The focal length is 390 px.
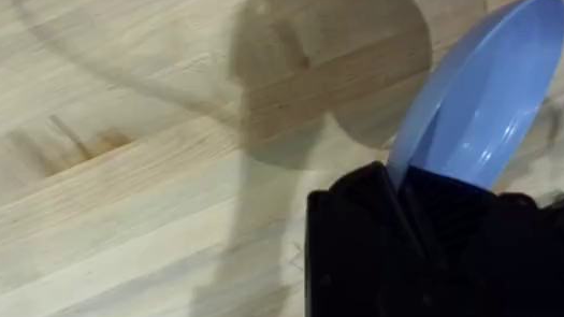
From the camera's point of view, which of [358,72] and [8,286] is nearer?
[358,72]

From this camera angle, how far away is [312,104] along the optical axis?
1.157ft

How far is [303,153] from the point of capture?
0.38m

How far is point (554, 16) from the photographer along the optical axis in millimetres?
191

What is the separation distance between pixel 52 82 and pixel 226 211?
18.4 centimetres

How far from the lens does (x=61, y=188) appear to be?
347mm

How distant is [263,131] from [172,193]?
104mm

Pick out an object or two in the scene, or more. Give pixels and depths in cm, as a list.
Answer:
- plate (479, 94): 20.9 cm

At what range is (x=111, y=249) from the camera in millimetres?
388

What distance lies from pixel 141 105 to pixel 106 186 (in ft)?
0.28

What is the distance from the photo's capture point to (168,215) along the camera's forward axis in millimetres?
380

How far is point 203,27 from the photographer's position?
1.001 ft

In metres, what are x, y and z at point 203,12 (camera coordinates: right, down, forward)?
(-0.060, -0.112, 0.300)

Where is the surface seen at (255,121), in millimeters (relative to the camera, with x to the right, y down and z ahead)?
(-24, -33, 351)

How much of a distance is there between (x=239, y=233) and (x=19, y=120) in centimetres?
21.4

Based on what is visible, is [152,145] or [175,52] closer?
[175,52]

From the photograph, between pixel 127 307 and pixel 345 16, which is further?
pixel 127 307

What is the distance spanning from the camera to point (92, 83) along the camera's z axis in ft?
1.02
